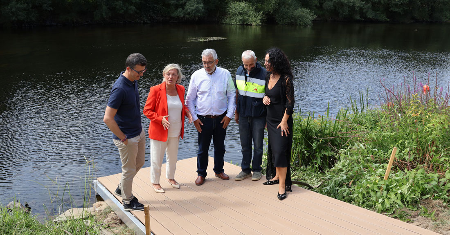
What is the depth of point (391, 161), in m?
3.961
